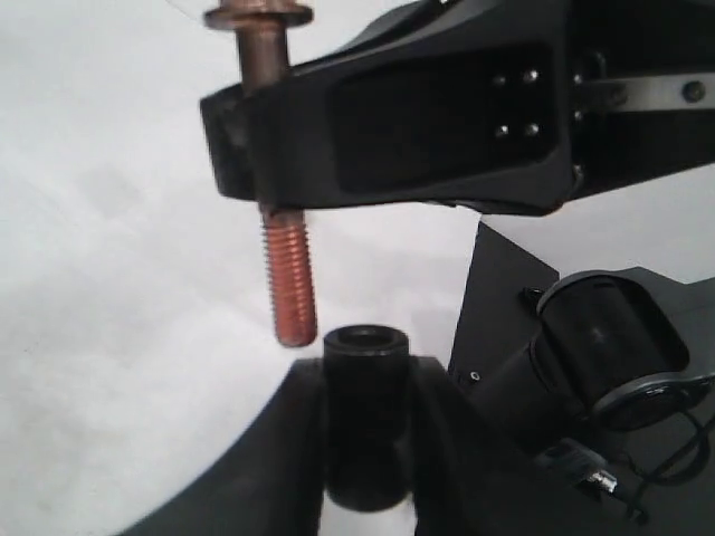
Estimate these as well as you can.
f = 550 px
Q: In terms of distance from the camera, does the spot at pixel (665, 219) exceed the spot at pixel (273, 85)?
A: Yes
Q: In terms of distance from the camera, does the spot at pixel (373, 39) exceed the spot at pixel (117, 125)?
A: No
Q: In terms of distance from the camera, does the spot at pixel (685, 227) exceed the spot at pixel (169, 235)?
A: Yes
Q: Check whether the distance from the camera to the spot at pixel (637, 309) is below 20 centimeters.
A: No
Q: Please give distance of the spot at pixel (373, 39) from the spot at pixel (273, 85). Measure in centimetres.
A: The actual distance between the spot at pixel (373, 39) and the spot at pixel (273, 85) is close to 2.8 centimeters.
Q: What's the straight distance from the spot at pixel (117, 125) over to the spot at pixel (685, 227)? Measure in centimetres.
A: Between the spot at pixel (117, 125) and the spot at pixel (685, 227), the distance is 61.1 centimeters.
